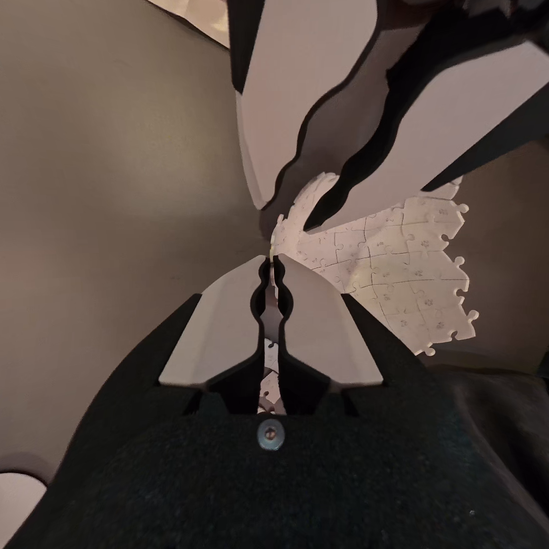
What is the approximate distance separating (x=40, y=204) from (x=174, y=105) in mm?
114

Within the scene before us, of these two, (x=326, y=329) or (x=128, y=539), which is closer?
(x=128, y=539)

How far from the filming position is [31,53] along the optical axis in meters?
0.141

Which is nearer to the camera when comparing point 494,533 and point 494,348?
point 494,533

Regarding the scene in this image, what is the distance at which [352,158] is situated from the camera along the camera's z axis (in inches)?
3.76

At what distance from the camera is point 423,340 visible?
0.523ft

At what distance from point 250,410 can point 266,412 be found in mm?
21

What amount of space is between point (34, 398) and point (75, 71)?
0.240 m

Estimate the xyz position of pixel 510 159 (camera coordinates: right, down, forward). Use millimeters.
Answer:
(230, -112, 225)

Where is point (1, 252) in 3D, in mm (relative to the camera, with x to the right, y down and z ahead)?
(-188, -15, 159)

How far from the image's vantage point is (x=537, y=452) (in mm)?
193

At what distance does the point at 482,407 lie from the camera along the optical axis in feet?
0.753

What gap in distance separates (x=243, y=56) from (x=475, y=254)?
0.935 ft

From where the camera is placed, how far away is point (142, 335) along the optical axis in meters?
0.190

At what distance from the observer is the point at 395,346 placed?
0.240 feet

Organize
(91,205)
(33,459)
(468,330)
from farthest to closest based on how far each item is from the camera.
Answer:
(33,459) > (91,205) > (468,330)

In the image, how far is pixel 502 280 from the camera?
0.256 meters
